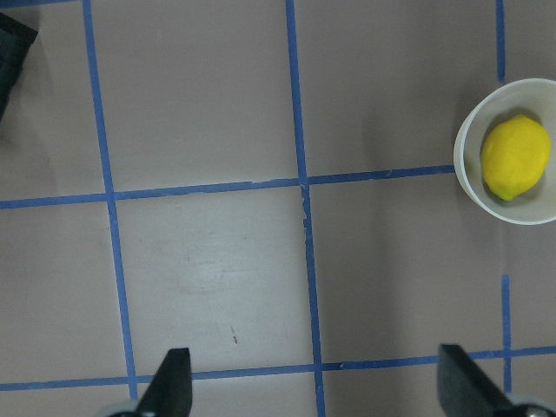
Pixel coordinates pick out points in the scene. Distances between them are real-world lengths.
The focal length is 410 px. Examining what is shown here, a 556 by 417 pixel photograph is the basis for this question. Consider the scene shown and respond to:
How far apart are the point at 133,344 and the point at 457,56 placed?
21.18 inches

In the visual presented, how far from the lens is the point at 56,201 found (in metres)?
0.506

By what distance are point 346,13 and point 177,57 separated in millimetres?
203

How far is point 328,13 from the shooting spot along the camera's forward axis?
46.7 centimetres

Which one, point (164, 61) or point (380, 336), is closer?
point (164, 61)

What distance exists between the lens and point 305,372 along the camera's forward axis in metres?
0.534

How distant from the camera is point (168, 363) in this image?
12.7cm

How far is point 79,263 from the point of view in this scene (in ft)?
1.698

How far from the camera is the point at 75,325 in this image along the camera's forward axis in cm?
53.0

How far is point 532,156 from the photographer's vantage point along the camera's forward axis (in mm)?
460

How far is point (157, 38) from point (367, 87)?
0.828ft

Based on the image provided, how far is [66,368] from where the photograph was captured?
0.540 meters

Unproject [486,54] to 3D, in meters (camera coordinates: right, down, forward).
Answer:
(0.235, -0.179, 0.472)

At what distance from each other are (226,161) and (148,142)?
0.097m

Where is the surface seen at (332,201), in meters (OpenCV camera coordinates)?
(0.058, -0.008, 0.501)

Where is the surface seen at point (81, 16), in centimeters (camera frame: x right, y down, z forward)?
(-23.8, -22.4, 47.2)

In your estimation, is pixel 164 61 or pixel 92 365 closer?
pixel 164 61

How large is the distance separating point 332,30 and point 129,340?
18.24 inches

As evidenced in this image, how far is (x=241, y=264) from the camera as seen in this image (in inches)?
20.25

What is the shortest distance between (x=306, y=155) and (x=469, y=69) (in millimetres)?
216
